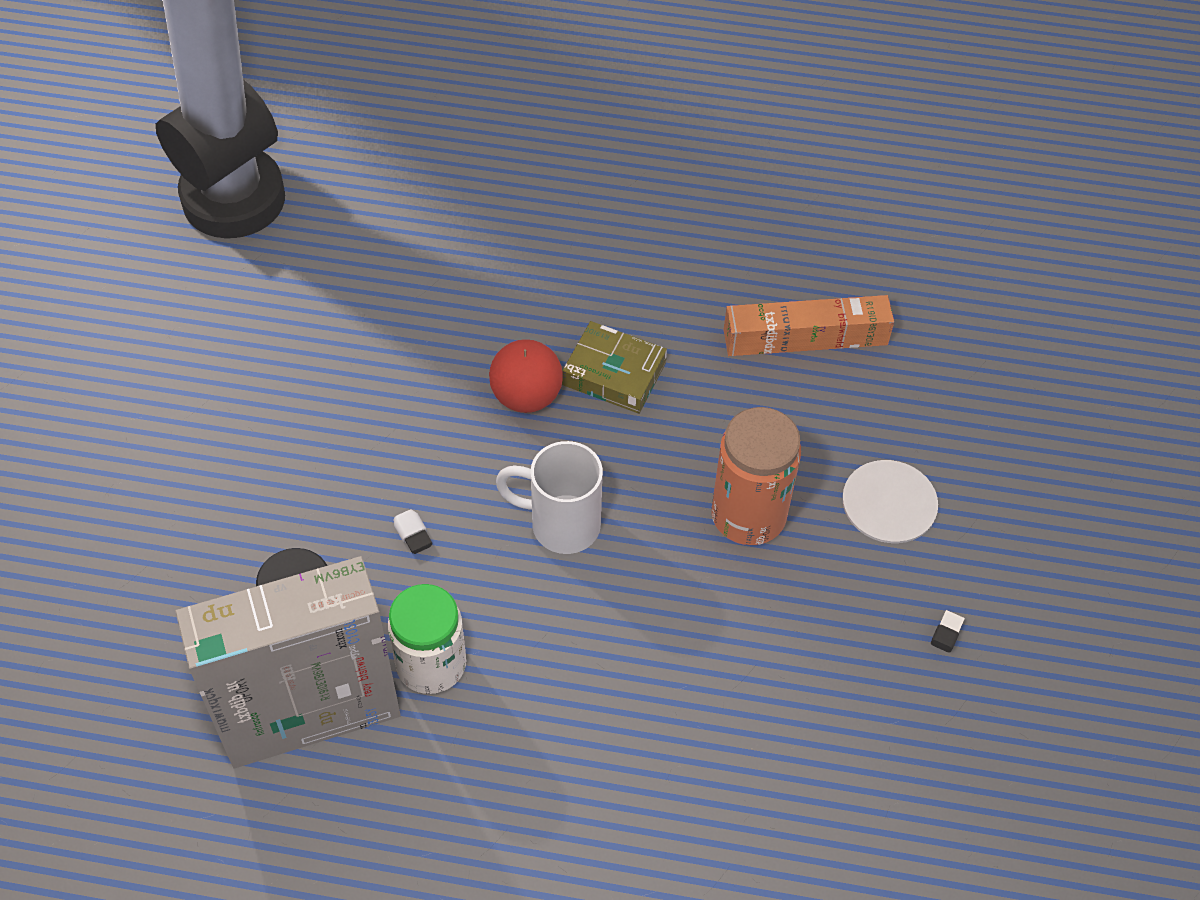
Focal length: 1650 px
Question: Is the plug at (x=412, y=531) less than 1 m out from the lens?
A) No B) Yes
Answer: A

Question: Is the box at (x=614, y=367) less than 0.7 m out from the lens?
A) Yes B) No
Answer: B

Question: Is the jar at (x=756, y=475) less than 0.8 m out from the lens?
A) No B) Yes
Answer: A

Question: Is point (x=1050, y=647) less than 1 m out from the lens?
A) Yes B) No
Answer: B

